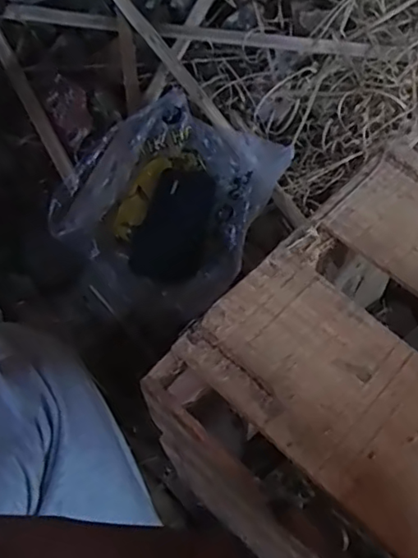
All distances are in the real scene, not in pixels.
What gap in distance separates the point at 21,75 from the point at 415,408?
2.672 feet

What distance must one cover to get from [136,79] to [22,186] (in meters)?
0.234

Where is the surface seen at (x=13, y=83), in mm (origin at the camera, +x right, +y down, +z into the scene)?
(-282, -285, 875)

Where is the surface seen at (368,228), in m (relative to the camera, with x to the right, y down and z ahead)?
(0.099, -0.031, 0.344)

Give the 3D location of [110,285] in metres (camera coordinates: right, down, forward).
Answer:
(-0.126, 0.009, 0.761)

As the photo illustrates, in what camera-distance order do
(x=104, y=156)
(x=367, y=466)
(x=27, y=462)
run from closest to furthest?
(x=367, y=466) → (x=27, y=462) → (x=104, y=156)

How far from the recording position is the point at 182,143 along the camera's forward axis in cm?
81.4

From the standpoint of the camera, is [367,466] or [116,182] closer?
[367,466]

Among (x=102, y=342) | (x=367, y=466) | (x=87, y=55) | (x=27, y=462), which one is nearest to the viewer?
(x=367, y=466)

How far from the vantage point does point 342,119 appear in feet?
2.724

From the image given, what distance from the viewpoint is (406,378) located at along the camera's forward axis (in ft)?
0.978

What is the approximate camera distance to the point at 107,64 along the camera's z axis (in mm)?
908

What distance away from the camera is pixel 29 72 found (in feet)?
2.966

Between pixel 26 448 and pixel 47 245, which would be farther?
pixel 47 245

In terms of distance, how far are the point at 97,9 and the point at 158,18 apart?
0.098m

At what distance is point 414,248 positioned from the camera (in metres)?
0.337

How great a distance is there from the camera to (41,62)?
2.985 feet

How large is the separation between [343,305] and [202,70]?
0.664 meters

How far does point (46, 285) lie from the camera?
2.467 ft

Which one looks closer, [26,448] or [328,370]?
[328,370]

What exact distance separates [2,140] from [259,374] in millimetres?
701

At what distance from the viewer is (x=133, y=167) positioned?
785mm

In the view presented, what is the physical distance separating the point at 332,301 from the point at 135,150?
52.9cm
